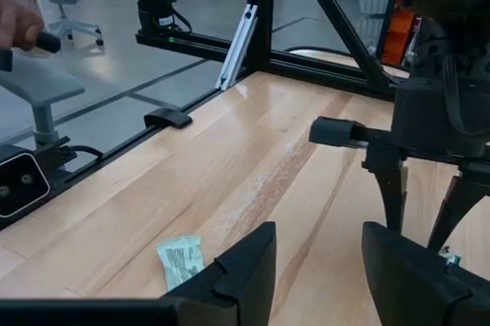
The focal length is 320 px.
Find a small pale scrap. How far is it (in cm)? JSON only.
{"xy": [179, 251], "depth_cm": 24.5}
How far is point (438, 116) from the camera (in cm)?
17.2
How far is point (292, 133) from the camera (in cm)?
41.5
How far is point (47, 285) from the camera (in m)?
0.22
